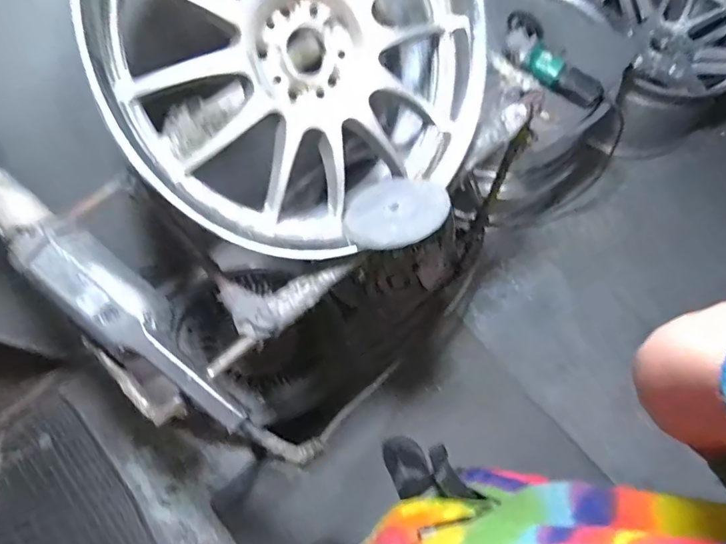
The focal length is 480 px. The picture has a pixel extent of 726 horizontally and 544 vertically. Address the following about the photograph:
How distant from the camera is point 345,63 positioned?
2.087 feet

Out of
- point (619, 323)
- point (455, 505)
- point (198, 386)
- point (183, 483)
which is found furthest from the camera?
point (619, 323)

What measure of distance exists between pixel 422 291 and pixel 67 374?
0.962m

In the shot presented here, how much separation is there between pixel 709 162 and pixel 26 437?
2.098 meters

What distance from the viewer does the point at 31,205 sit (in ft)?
2.166

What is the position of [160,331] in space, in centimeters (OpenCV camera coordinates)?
(-25.2, 7.6, 59.7)

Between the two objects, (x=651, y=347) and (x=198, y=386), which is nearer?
(x=651, y=347)

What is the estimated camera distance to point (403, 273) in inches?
44.64

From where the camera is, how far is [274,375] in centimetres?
107.8

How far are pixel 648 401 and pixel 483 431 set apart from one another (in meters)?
1.036

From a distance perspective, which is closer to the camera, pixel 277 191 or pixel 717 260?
pixel 277 191

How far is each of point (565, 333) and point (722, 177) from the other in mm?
691

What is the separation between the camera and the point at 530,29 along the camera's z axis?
1110 mm

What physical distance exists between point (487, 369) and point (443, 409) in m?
0.166

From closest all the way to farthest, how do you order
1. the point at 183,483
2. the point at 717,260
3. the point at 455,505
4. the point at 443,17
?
1. the point at 455,505
2. the point at 443,17
3. the point at 183,483
4. the point at 717,260

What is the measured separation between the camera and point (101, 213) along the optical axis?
3.208ft

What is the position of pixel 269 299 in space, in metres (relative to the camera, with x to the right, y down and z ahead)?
(-0.126, 0.039, 0.648)

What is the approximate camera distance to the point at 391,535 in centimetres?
50.3

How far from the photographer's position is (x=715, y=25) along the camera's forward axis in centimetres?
137.7

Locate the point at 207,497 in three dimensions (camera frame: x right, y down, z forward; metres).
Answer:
(-0.404, 0.587, 1.218)

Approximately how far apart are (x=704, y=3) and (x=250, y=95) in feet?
4.611

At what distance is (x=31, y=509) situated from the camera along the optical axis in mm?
1203

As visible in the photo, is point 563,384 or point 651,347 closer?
point 651,347
